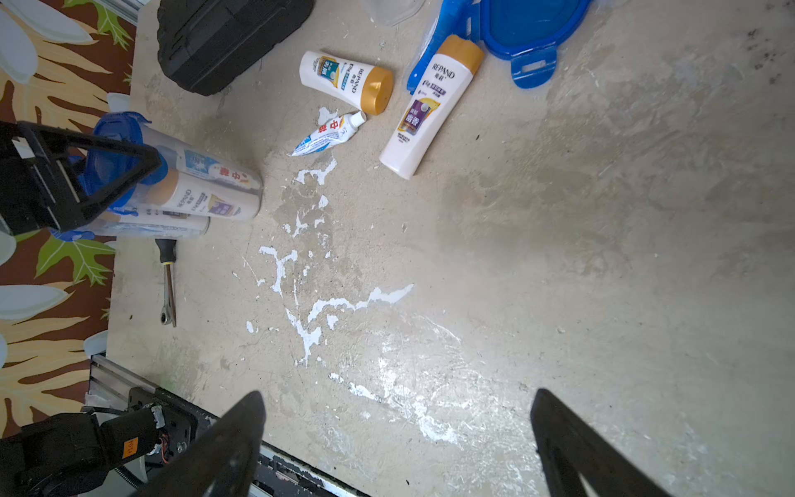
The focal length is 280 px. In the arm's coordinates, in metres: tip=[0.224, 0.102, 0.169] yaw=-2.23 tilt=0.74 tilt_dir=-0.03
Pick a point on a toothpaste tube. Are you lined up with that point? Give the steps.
Toothpaste tube: at (338, 130)
Spot straight below the gripper: (485, 333)
Offset right in the picture ≈ -0.152 m
Offset up in the picture ≈ 0.196 m
Picture right, in the arm's axes = (cos(yaw), sin(yaw)) = (cos(-2.23), sin(-2.23)) = (-0.612, -0.790)
Picture up, in the arm's axes = (-sin(yaw), cos(yaw)) = (0.790, -0.612)
Move = offset right · picture right + offset up · picture up = -0.152 · (-0.612, -0.790) + 0.196 · (0.790, -0.612) = (0.248, 0.000) m
Goal = tip + move = (0.224, 0.102) + (0.248, 0.000) = (0.472, 0.102) m
Length of the move = √(0.248² + 0.000²) = 0.248 m
Lined up (within 0.02 m)? 0.248 ≥ 0.02, so no
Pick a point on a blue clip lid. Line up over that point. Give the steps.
Blue clip lid: at (120, 125)
Spot straight below the gripper: (485, 333)
Offset right in the picture ≈ -0.296 m
Offset up in the picture ≈ 0.171 m
Picture right, in the arm's axes = (cos(yaw), sin(yaw)) = (cos(-2.23), sin(-2.23)) = (-0.612, -0.790)
Picture up, in the arm's axes = (-sin(yaw), cos(yaw)) = (0.790, -0.612)
Move = offset right · picture right + offset up · picture up = -0.296 · (-0.612, -0.790) + 0.171 · (0.790, -0.612) = (0.316, 0.129) m
Goal = tip + move = (0.224, 0.102) + (0.316, 0.129) = (0.540, 0.231) m
Length of the move = √(0.316² + 0.129²) = 0.341 m
Lined up before the move (within 0.02 m)? 0.341 ≥ 0.02, so no
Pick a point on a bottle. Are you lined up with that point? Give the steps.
Bottle: at (456, 61)
Spot straight below the gripper: (485, 333)
Offset right in the picture ≈ -0.013 m
Offset up in the picture ≈ 0.216 m
Picture right, in the arm's axes = (cos(yaw), sin(yaw)) = (cos(-2.23), sin(-2.23)) = (-0.612, -0.790)
Picture up, in the arm's axes = (-sin(yaw), cos(yaw)) = (0.790, -0.612)
Move = offset right · picture right + offset up · picture up = -0.013 · (-0.612, -0.790) + 0.216 · (0.790, -0.612) = (0.179, -0.122) m
Goal = tip + move = (0.224, 0.102) + (0.179, -0.122) = (0.403, -0.020) m
Length of the move = √(0.179² + (-0.122)²) = 0.217 m
Lined up (within 0.02 m)? 0.217 ≥ 0.02, so no
